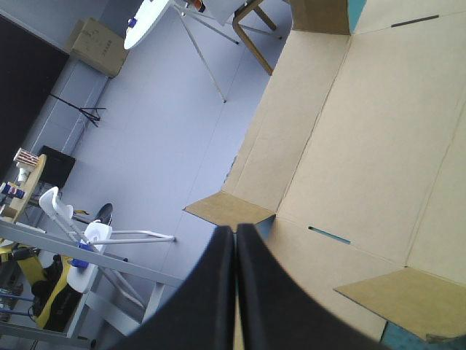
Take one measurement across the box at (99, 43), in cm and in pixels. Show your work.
Actual size ≈ 68.9 cm
Endpoints: (88, 64), (108, 29)
Size in the image = sqrt((108 - 88)^2 + (64 - 29)^2) = 40 px
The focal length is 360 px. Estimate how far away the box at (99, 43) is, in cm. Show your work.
Distance = focal length * actual size / size in the image = 360 * 68.9 / 40 = 620.1 cm
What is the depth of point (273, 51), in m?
2.54
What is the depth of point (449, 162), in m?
0.34
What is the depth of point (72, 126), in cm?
584.0
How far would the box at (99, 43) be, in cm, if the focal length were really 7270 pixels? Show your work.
Distance = focal length * actual size / size in the image = 7270 * 68.9 / 40 = 12522.6 cm
